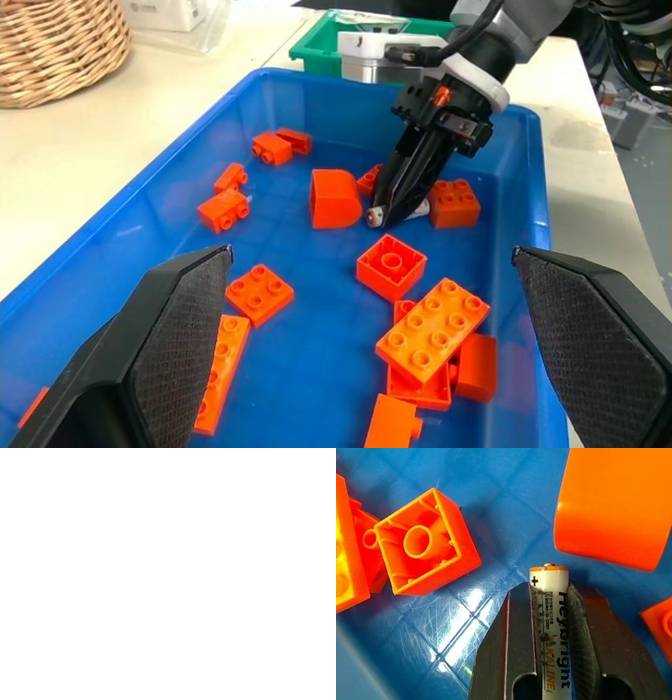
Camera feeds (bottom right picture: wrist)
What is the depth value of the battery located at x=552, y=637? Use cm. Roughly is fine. 9 cm.
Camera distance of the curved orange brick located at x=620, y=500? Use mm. 79 mm.
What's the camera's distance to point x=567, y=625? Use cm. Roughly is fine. 9 cm.
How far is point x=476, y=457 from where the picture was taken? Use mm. 127 mm.
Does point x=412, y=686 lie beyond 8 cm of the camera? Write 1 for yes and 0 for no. 1
